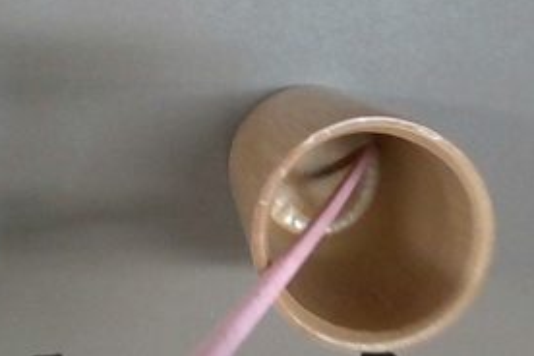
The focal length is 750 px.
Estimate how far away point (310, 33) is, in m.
0.352
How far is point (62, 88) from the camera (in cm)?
34.6
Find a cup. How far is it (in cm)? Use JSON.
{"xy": [397, 269], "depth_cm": 28.8}
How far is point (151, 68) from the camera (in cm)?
34.8
